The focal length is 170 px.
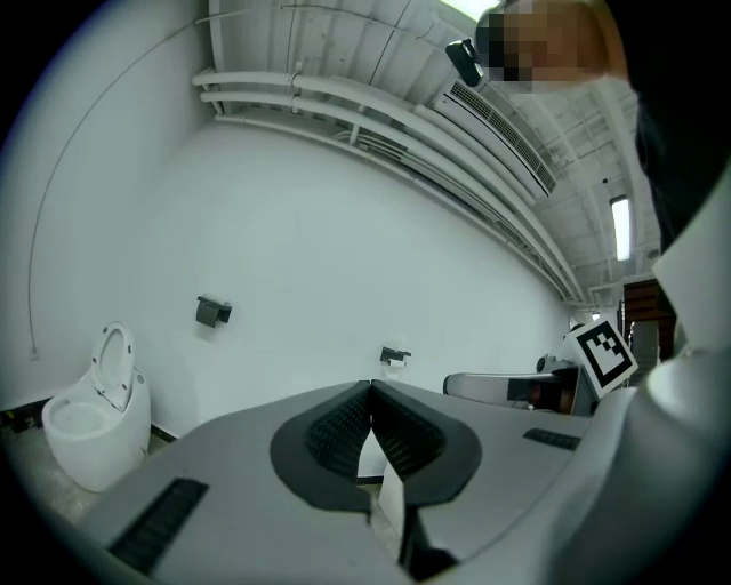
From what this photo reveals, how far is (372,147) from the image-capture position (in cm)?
118.5

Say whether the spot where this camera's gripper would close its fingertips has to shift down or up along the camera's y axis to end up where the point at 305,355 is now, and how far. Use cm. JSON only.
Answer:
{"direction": "down", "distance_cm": 30.6}

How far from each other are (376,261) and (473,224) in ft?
3.950

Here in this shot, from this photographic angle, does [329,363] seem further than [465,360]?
No

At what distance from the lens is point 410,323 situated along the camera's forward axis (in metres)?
1.160

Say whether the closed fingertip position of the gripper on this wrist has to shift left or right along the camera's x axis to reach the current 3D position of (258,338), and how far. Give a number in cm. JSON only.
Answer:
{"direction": "left", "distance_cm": 61.8}

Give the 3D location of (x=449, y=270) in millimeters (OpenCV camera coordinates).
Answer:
(676, -191, 1336)

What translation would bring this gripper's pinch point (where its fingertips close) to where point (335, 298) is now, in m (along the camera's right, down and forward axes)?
(-0.200, -0.021, 0.920)

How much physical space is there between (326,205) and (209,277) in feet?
2.857

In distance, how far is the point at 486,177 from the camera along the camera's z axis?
106.4 centimetres

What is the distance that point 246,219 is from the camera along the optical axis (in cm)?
91.5

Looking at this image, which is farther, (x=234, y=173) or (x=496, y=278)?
(x=496, y=278)

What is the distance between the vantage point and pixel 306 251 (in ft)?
3.324

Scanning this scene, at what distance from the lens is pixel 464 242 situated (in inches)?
57.04

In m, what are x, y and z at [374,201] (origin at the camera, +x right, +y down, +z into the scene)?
(0.053, -0.692, 1.211)

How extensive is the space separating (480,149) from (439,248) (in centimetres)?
86.3

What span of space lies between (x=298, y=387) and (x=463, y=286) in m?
1.438

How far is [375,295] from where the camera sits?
111.1 centimetres

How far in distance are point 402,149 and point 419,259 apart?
3.008 feet

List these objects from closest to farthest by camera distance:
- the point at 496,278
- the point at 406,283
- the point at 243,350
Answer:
the point at 243,350 < the point at 406,283 < the point at 496,278

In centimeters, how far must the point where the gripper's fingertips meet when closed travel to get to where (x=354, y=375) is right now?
100.2

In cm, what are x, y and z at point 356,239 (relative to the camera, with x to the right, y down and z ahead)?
(-6.8, -36.2, 112.4)

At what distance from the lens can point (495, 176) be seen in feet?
3.380

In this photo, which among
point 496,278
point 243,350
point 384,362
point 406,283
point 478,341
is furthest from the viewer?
point 496,278

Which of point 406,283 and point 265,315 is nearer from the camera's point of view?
point 265,315

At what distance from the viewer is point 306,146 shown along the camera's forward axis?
1.108 meters

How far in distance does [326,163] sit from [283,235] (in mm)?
695
